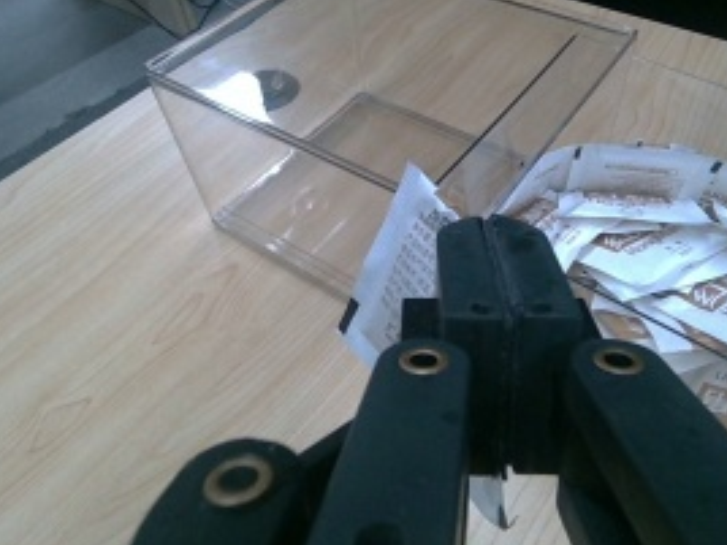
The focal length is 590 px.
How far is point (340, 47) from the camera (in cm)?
39.1
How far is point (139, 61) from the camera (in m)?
1.539
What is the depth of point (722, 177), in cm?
28.6
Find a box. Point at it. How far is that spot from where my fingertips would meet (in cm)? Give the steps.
Where the fingertips would meet: at (476, 272), depth: about 11.4 cm
Box: at (383, 66), depth: about 40.6 cm
Forward = object depth - fingertip depth = 40.6 - 11.4 = 29.2 cm
Right of the fingertips: about -3.9 cm
Down from the fingertips: about -12.3 cm
Distance = sqrt(forward^2 + right^2 + down^2) = sqrt(29.2^2 + (-3.9)^2 + (-12.3)^2) = 31.9 cm
